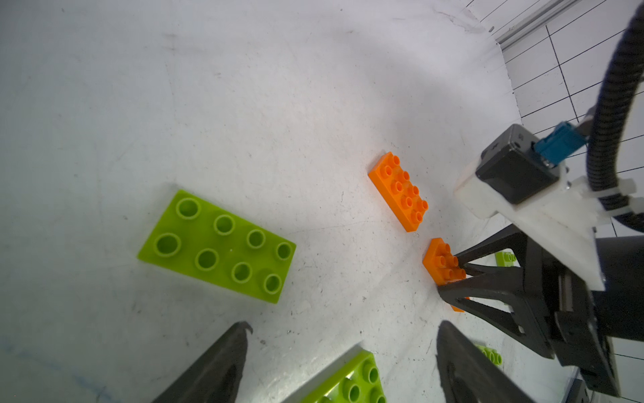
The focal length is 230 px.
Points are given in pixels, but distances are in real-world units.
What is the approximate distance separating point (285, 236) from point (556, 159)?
0.502 feet

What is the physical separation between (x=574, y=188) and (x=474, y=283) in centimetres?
9.1

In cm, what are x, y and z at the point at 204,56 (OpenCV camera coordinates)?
(-7.2, -7.8, 13.0)

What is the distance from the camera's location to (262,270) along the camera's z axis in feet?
0.375

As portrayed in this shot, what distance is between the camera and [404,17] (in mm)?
302

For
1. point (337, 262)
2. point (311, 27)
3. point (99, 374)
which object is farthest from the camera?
point (311, 27)

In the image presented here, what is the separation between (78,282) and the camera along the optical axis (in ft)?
0.274

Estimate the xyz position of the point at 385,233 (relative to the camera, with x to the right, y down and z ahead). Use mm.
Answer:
(46, 25, 189)

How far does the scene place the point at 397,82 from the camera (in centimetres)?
25.4

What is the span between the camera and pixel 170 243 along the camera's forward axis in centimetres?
9.4

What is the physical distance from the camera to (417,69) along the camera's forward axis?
0.957 feet

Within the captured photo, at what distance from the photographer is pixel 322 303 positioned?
14.1 centimetres

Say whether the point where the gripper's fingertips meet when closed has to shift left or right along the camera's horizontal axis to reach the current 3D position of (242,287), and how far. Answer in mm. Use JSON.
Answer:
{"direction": "left", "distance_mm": 42}

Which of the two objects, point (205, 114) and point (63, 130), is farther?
point (205, 114)

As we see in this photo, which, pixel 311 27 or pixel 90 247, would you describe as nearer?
pixel 90 247

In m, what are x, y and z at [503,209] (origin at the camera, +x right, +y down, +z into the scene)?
(0.102, 0.004, 0.134)

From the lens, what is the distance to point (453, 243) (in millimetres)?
252

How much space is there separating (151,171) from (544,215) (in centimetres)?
20.3

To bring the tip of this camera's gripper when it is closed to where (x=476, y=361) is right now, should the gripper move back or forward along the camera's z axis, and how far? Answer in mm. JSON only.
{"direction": "back", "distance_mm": 25}

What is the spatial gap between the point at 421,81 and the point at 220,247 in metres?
0.299

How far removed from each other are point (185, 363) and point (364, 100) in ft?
0.697

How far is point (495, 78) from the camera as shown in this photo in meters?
0.523

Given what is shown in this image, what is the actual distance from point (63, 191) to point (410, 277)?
0.213m

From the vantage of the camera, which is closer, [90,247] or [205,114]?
[90,247]

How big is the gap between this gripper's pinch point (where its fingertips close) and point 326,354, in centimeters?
5.4

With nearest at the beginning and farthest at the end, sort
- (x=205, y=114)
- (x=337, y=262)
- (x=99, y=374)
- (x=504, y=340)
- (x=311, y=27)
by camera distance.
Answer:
(x=99, y=374), (x=205, y=114), (x=337, y=262), (x=311, y=27), (x=504, y=340)

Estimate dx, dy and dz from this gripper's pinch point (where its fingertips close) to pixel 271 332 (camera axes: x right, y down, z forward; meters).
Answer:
(-0.031, 0.015, 0.025)
